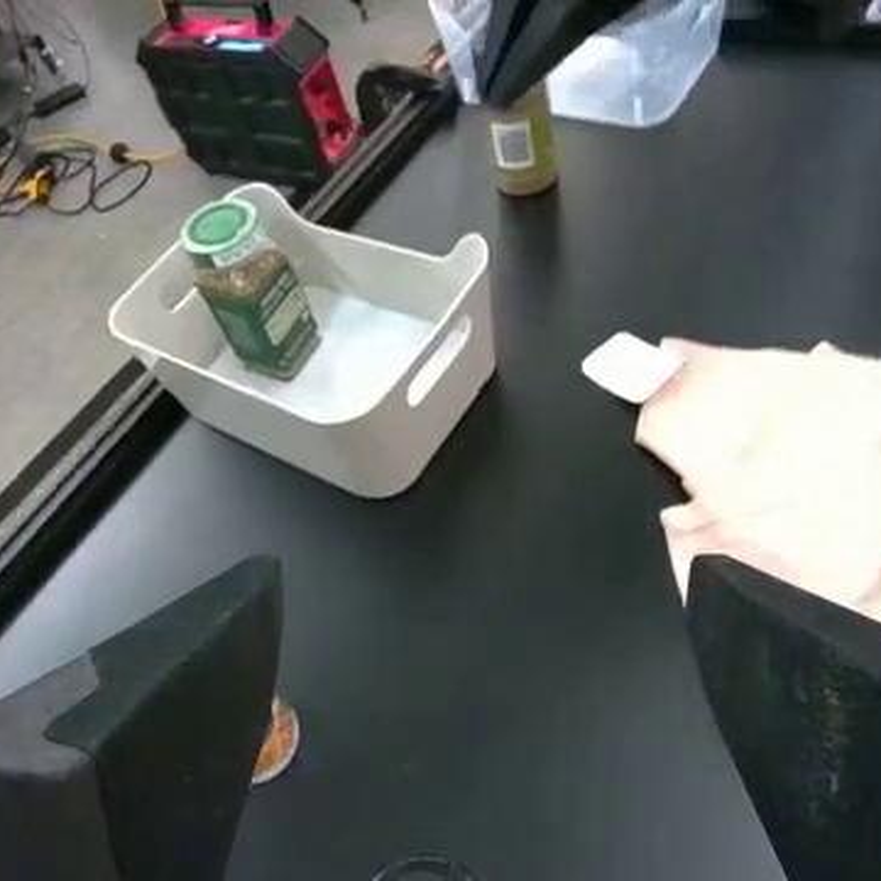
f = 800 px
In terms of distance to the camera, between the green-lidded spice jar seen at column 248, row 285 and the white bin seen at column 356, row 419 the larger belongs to the green-lidded spice jar.
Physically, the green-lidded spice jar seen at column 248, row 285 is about 112 mm in length.
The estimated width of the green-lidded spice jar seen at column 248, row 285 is 51 mm.
